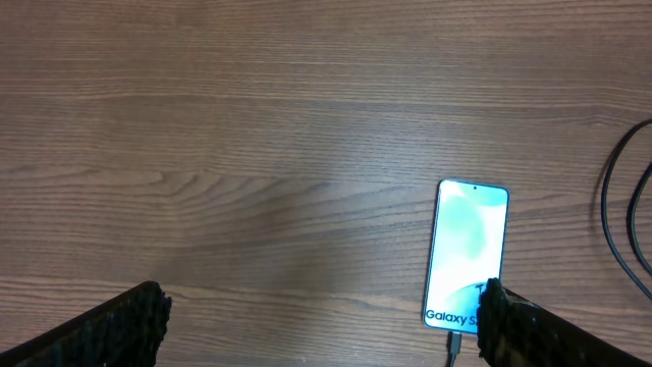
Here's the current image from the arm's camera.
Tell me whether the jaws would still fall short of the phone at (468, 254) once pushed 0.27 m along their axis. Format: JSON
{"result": false}
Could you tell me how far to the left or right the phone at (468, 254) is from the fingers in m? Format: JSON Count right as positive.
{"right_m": 0.150}
